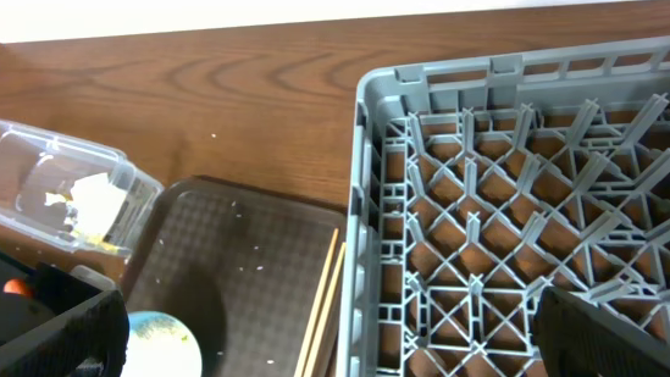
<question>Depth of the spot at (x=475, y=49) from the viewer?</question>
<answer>That's 512 mm.</answer>
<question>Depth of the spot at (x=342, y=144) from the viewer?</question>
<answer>That's 518 mm.</answer>
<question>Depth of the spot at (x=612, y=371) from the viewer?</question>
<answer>That's 66 mm.</answer>
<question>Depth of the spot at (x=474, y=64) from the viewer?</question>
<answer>That's 395 mm.</answer>
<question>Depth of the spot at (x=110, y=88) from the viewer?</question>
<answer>That's 697 mm.</answer>
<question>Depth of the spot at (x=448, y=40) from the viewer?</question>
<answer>That's 529 mm.</answer>
